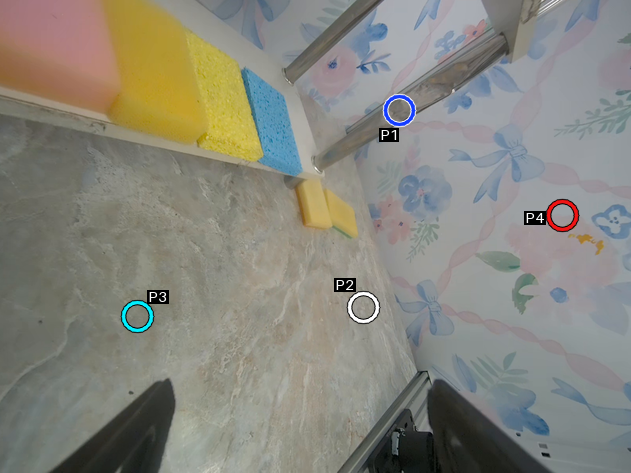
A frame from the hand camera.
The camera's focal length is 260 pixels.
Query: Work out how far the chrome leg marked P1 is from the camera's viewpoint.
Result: 382 millimetres from the camera.
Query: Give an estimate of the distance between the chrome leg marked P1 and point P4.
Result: Close to 505 millimetres.
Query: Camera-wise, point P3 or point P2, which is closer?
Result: The nearer one is point P3.
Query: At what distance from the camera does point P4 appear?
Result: Approximately 621 millimetres.
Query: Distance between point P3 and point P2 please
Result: About 441 millimetres, straight-line.
